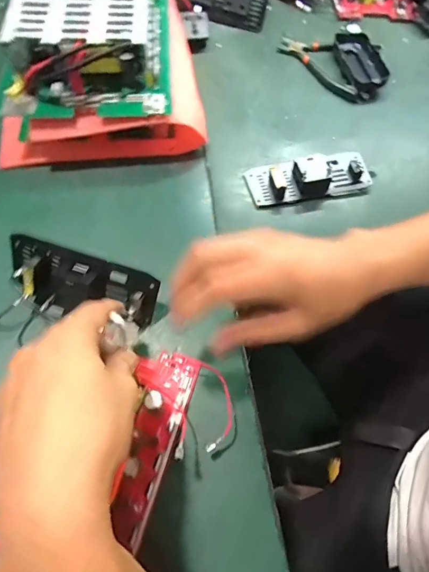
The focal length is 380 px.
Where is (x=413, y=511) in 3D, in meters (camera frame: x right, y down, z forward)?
(0.196, 0.220, 0.375)

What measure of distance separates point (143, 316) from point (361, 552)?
42.6 cm

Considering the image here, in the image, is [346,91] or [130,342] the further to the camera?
[346,91]

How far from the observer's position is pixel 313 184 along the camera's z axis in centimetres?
41.0

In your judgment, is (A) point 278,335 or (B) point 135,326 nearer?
(A) point 278,335

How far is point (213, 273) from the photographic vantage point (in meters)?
0.24

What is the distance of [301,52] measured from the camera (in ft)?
1.72

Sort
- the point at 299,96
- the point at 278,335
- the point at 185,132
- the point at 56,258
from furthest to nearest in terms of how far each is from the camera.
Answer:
the point at 299,96 → the point at 185,132 → the point at 56,258 → the point at 278,335

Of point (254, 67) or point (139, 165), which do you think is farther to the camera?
point (254, 67)

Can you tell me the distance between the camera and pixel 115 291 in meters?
0.35

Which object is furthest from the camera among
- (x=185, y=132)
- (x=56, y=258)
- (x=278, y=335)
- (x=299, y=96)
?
(x=299, y=96)

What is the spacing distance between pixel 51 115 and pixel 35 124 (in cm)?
1.9

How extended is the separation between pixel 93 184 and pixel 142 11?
0.19 meters

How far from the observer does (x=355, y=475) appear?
1.743 ft

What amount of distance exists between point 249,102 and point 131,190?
0.20 metres

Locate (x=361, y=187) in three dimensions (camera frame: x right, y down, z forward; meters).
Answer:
(0.171, -0.116, 0.423)

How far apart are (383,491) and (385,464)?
1.30 inches

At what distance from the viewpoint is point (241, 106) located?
1.579ft

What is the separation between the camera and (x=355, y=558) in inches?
19.48

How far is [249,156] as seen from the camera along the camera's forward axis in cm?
45.3

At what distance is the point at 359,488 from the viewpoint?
0.53 metres

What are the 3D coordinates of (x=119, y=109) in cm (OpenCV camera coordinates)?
(-10.3, -19.2, 40.0)

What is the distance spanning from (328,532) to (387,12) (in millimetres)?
784
